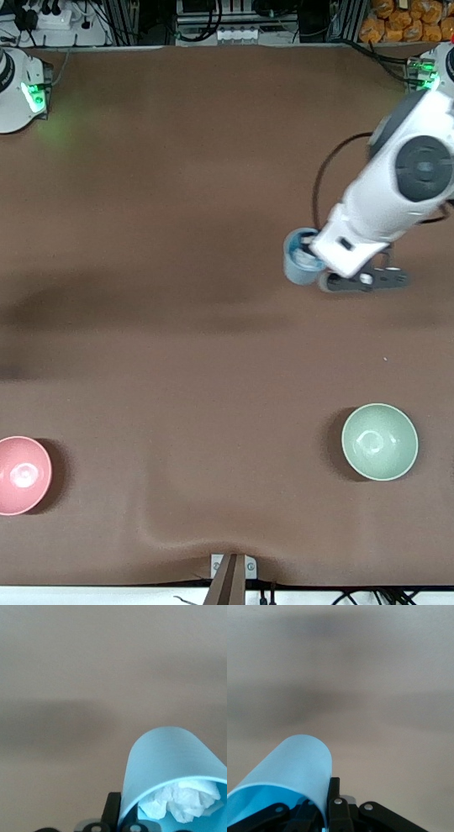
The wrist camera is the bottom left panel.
* **depth reading for the cup located at (176, 755):** 0.15 m
* **deeper object, pixel (51, 631) vs pixel (81, 746):** pixel (81, 746)
* **pixel (106, 707) distance from the cup located at (176, 755):** 0.20 m
* **distance camera to pixel (76, 784):** 0.38 m
* **distance between pixel (22, 669) and pixel (98, 704):** 0.10 m
* **pixel (76, 784) ↔ pixel (51, 631) distance:** 0.20 m
